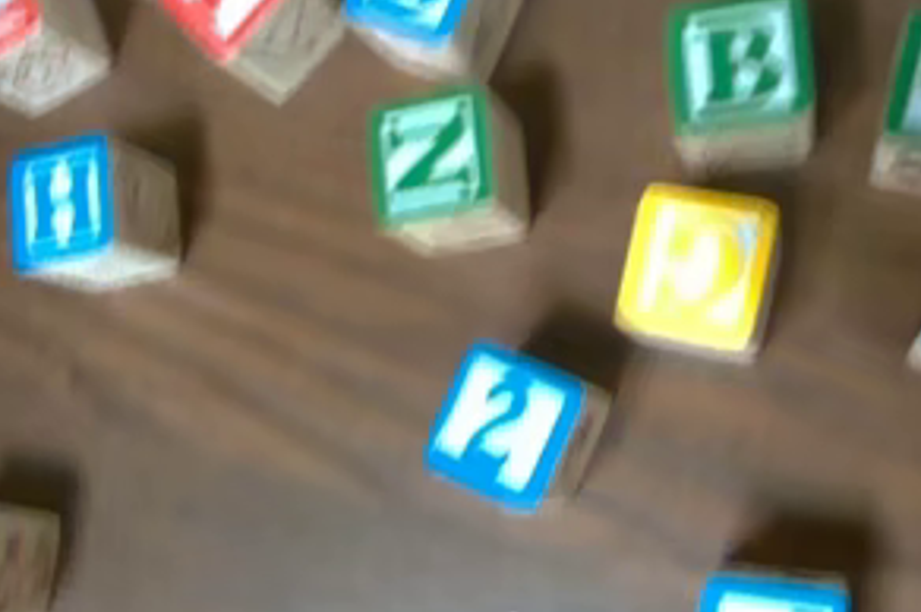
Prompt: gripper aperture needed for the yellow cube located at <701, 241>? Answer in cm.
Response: 3.1

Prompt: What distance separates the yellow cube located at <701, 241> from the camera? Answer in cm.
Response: 22.1

